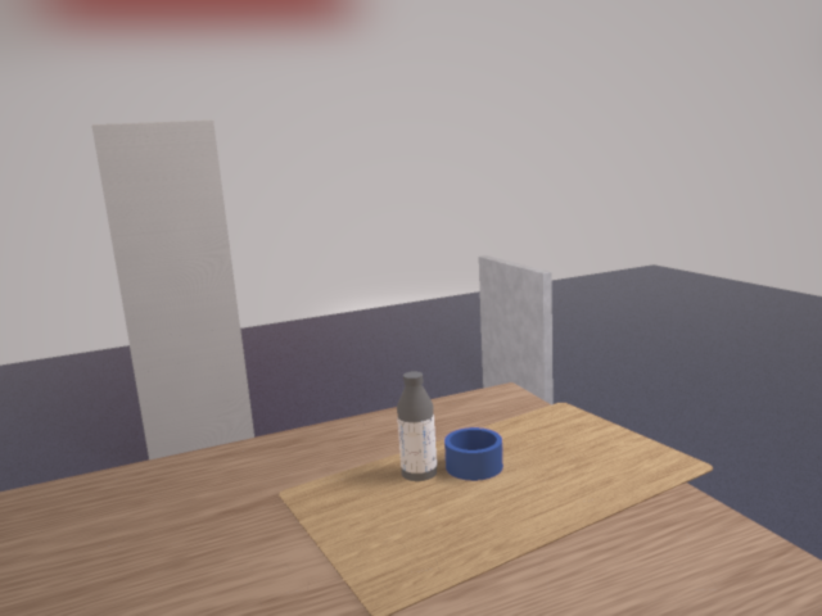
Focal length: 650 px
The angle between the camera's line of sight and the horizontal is 14°.
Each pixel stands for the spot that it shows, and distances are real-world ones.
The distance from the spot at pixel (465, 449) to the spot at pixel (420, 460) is 109 mm.
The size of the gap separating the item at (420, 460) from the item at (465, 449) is 15 mm.
